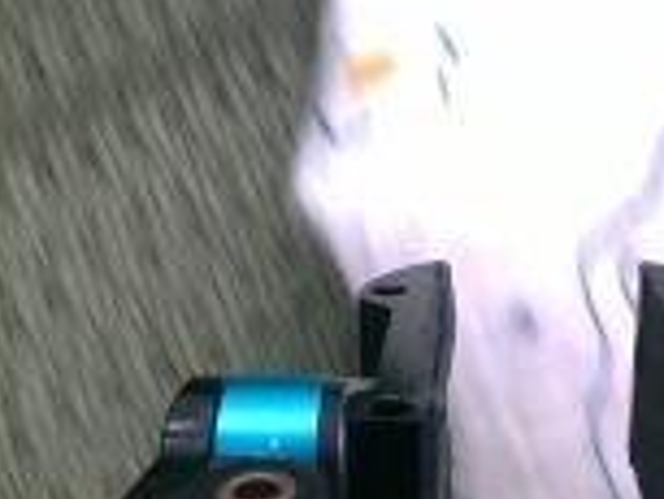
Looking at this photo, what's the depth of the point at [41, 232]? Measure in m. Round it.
0.21 m
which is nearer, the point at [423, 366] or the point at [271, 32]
the point at [423, 366]
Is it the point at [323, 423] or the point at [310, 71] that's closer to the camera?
the point at [323, 423]
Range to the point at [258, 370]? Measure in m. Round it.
0.19 m
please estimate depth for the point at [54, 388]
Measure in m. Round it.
0.20 m
